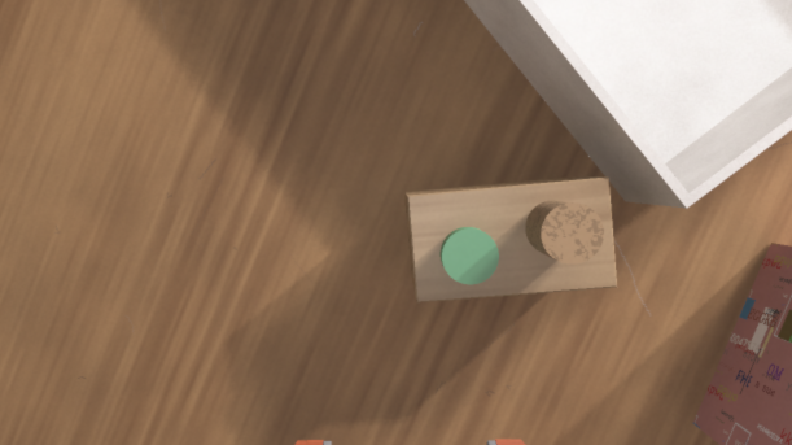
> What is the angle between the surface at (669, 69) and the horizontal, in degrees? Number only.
0
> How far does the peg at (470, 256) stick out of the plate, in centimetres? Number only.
0.7
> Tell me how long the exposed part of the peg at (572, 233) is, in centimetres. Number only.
2.2
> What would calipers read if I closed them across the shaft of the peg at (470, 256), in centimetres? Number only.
1.8
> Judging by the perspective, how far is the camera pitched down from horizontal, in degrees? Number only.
86
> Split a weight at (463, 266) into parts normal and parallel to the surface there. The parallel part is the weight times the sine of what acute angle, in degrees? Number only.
0
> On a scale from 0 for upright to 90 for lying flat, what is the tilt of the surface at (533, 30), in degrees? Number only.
0
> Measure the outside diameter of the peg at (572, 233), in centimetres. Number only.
1.8
